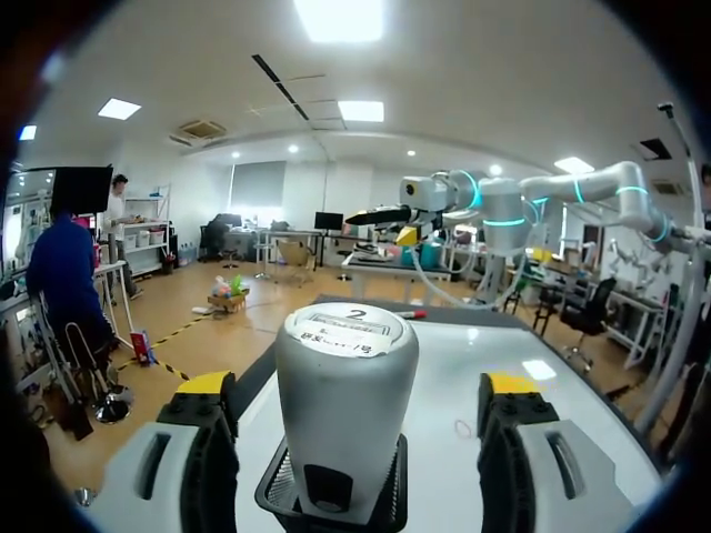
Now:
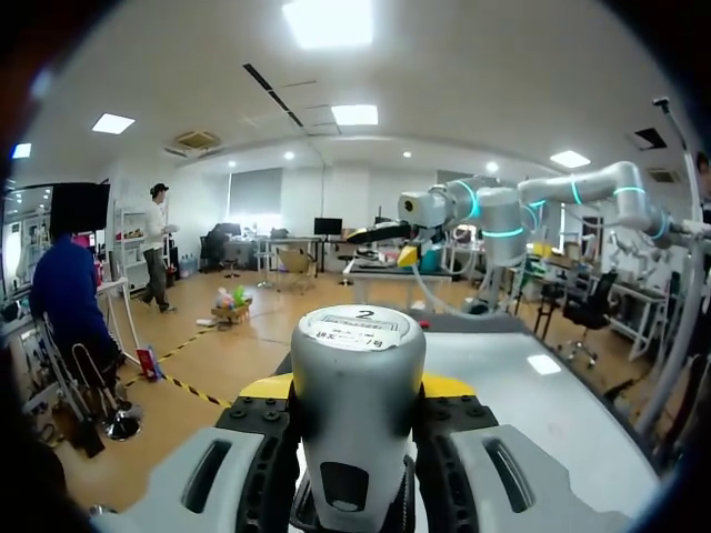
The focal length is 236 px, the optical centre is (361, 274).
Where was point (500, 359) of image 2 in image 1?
[498, 352]
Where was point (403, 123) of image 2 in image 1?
[408, 122]
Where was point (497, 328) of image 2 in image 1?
[495, 322]
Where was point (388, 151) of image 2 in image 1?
[392, 149]
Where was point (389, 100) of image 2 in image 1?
[395, 98]
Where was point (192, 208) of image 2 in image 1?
[194, 197]
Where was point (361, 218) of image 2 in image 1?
hidden
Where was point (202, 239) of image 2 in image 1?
[203, 228]
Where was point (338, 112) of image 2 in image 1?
[344, 107]
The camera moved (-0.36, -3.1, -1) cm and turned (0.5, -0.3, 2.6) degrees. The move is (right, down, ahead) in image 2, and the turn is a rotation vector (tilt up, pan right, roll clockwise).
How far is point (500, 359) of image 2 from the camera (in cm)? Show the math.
Match in image 1: (498, 352)
Lens distortion: too large to triangulate
Estimated depth: about 44.8 cm
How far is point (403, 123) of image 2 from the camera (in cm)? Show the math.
Match in image 1: (408, 122)
Lens distortion: too large to triangulate
Estimated depth: about 292.9 cm
